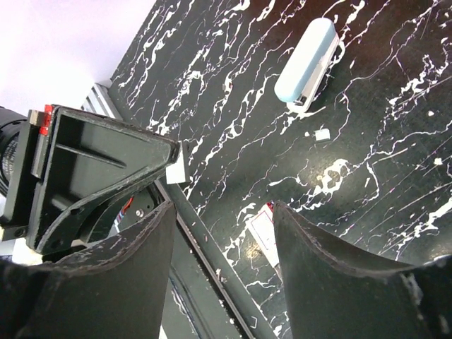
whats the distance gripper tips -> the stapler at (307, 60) 23.2 centimetres
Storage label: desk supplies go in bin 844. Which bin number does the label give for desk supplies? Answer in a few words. Bin 844
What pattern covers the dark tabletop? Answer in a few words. White marble-like veins
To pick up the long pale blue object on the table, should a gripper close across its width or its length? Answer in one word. Width
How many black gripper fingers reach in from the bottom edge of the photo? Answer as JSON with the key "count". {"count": 2}
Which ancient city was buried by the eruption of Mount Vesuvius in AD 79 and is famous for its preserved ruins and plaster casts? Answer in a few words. Pompeii
